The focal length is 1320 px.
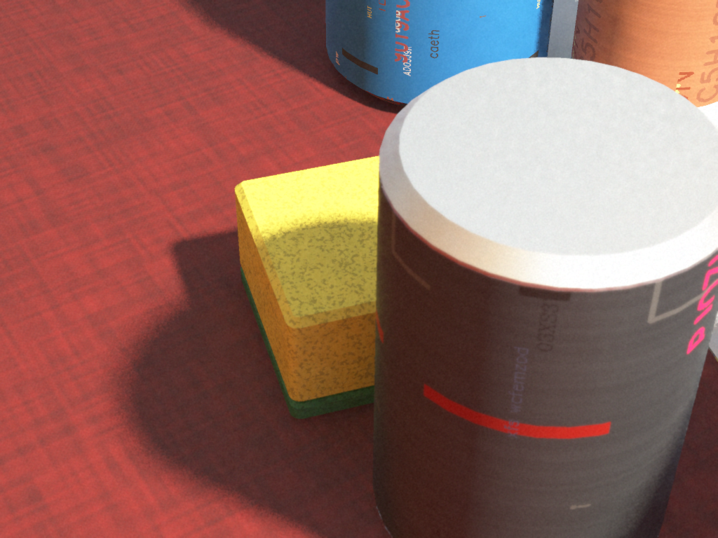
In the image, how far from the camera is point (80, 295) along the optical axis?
0.39 metres

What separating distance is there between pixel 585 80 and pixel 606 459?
0.08 meters

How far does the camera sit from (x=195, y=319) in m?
0.39

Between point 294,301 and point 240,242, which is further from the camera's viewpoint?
point 240,242

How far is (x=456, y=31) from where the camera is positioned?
0.43 metres

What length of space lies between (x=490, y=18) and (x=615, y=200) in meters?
0.19

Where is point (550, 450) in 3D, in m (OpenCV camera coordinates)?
(0.039, 0.037, 0.272)

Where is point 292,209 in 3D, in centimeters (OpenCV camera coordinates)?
(-1.8, -1.6, 36.5)

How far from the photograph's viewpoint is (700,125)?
0.892 ft

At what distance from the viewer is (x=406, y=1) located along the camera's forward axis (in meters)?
0.43

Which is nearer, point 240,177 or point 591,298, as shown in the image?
point 591,298

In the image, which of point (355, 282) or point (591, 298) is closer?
point (591, 298)

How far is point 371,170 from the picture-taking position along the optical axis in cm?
37.8

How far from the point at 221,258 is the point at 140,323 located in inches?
1.40

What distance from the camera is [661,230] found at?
0.25m

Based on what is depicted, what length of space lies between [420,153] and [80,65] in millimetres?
253

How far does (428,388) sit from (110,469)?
10.8 cm

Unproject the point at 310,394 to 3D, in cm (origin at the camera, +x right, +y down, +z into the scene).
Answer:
(-1.3, 3.3, 35.1)

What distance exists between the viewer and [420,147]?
266 mm

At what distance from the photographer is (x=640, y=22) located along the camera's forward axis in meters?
0.42

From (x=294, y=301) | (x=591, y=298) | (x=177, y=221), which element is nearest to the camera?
(x=591, y=298)

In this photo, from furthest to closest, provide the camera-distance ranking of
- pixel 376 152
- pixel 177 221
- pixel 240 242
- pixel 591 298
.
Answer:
pixel 376 152, pixel 177 221, pixel 240 242, pixel 591 298

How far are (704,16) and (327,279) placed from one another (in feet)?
0.52
